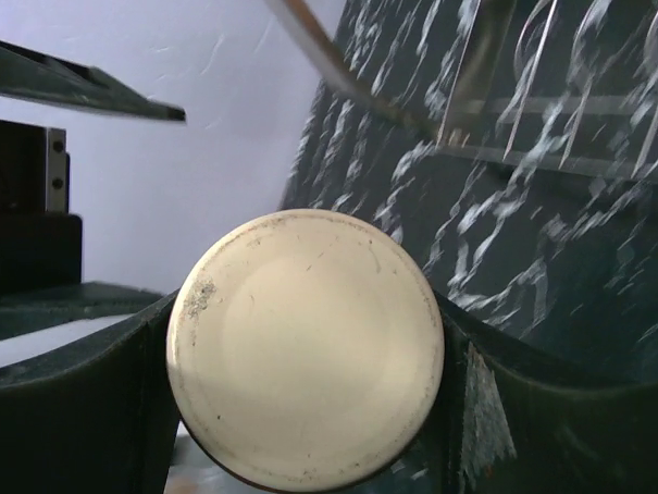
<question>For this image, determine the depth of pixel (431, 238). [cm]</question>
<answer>around 37.6cm</answer>
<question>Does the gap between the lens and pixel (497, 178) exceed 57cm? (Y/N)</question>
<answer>N</answer>
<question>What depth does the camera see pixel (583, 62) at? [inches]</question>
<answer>around 10.8in</answer>
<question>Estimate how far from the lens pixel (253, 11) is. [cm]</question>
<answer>around 56.8cm</answer>
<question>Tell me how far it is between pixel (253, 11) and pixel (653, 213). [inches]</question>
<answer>around 20.9in</answer>
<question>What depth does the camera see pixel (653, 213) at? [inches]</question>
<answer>around 9.0in</answer>
